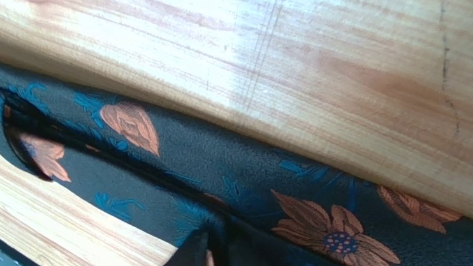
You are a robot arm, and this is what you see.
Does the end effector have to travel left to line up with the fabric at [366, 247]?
no

